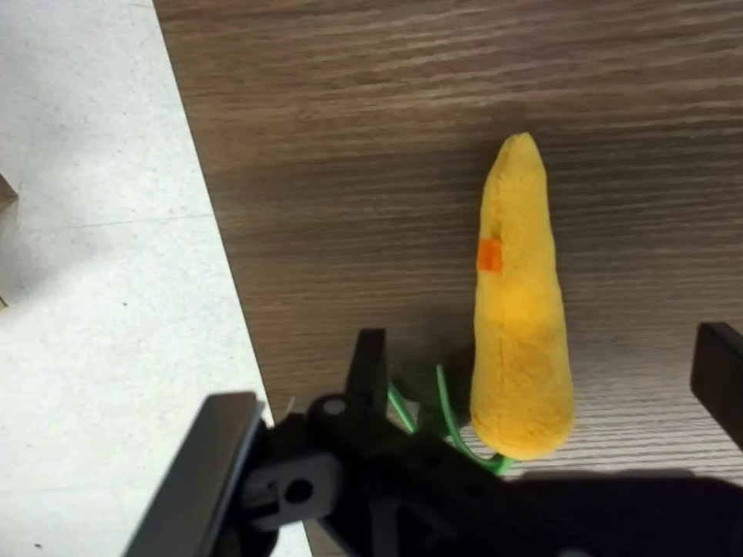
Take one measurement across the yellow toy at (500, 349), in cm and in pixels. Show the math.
Actual size ≈ 8.6 cm
Opposite edges: (482, 194), (513, 462)
Size in pixels = √((513 - 482)² + (462 - 194)²) = 270 px
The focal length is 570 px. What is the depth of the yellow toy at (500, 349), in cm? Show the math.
Depth = focal length × actual size / size in pixels = 570 × 8.6 / 270 = 18.2 cm
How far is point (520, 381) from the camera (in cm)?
17.3
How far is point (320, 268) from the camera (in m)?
0.223
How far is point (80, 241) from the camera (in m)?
1.044
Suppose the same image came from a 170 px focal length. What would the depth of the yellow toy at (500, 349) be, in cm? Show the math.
Depth = focal length × actual size / size in pixels = 170 × 8.6 / 270 = 5.4 cm
